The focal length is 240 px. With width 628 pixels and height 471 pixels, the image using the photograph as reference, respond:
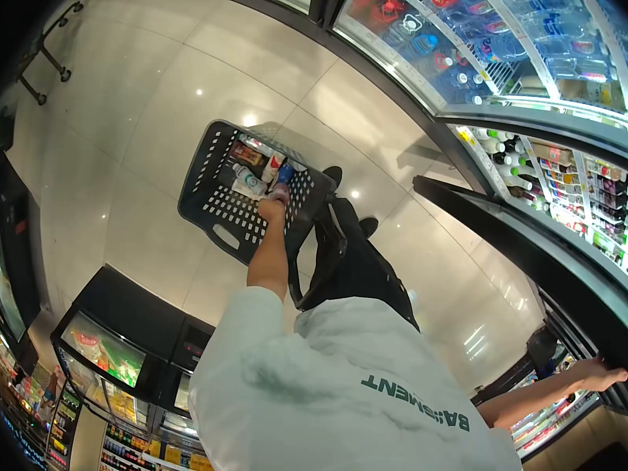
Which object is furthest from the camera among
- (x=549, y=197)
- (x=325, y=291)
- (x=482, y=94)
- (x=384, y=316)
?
(x=549, y=197)

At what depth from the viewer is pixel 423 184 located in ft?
3.390

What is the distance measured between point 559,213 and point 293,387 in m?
1.527

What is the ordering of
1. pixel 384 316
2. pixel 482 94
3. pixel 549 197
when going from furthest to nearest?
pixel 549 197
pixel 482 94
pixel 384 316

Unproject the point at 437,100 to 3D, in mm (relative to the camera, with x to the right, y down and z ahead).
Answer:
(509, -594, 819)

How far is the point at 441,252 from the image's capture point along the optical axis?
173.5cm

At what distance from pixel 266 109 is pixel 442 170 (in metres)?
1.175

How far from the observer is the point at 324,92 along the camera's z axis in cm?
114.6

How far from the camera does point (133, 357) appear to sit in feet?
4.460

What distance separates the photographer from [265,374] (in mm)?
189

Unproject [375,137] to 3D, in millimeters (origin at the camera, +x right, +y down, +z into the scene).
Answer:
(336, -564, 1265)

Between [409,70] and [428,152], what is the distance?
29.18 inches

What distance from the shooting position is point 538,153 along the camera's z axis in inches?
25.95

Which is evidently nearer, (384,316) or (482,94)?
(384,316)

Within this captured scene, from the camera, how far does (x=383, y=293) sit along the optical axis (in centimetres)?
56.7

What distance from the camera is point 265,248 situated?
53.1cm

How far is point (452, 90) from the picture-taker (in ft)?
2.680

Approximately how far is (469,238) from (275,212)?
1.719 m

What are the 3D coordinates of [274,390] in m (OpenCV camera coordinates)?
(-0.037, 0.131, 0.173)

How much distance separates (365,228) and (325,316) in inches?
44.68

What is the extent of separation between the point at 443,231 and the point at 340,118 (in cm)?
109.1

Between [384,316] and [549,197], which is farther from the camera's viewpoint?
[549,197]
